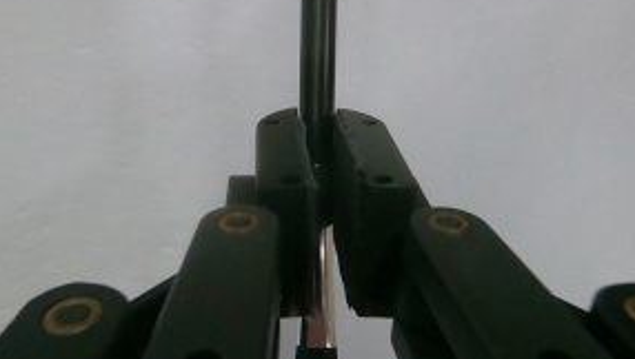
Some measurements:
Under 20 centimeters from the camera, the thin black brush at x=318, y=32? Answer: Yep.
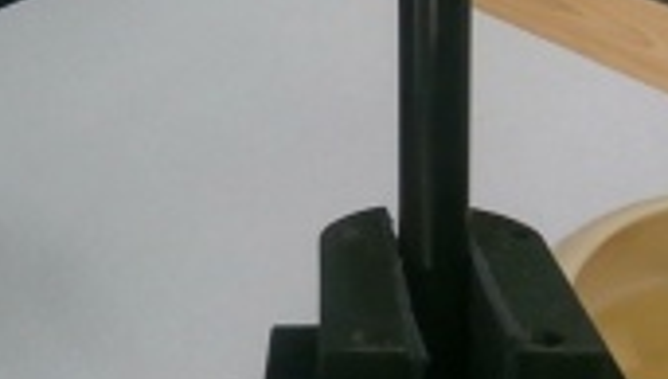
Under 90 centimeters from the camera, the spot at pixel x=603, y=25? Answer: Yep.
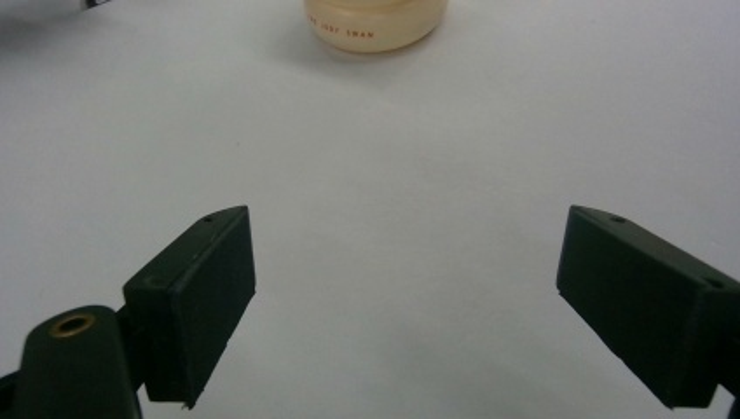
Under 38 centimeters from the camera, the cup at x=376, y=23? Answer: Yep.
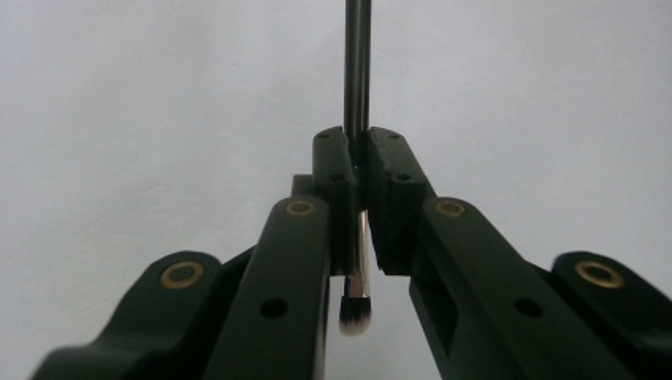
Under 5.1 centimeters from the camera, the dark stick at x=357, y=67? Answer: Nope.
